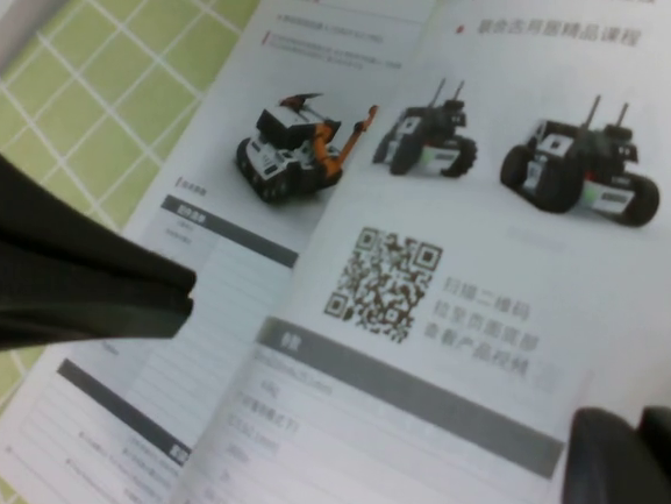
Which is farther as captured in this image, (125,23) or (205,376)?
(125,23)

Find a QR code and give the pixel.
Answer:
(383, 269)

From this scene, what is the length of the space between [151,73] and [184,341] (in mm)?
165

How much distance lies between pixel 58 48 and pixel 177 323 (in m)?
0.309

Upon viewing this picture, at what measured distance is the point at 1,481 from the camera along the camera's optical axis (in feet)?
1.083

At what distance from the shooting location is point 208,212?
33.7 cm

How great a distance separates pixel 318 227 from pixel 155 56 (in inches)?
6.60

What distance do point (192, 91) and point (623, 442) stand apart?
32.0 cm

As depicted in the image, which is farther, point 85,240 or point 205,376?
point 205,376

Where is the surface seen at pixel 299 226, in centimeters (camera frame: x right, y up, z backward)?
(-1.6, 1.1, -30.9)

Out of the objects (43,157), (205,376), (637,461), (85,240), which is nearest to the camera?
(637,461)

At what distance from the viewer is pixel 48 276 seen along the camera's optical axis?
17.2cm

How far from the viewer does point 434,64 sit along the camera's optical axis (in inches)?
12.08

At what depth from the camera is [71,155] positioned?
1.312 ft

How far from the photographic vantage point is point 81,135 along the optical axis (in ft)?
1.321

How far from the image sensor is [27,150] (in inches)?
16.51

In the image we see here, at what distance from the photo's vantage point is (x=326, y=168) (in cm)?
31.6

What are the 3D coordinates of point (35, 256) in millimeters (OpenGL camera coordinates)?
(-71, -1, -171)
